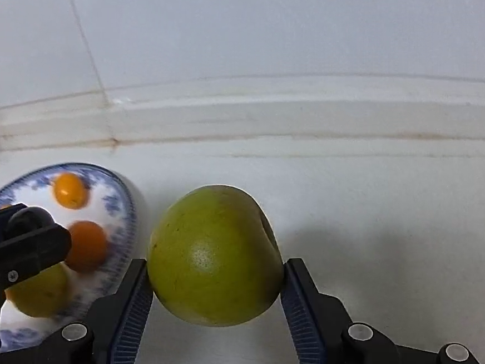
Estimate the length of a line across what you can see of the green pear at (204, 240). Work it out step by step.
Actual size ≈ 4.5 cm
Endpoints: (187, 195), (237, 323)
Size in pixels = √((237 − 187)² + (323 − 195)²) = 137 px
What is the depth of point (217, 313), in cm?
10.2
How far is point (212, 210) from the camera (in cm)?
10.7
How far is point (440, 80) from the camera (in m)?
0.28
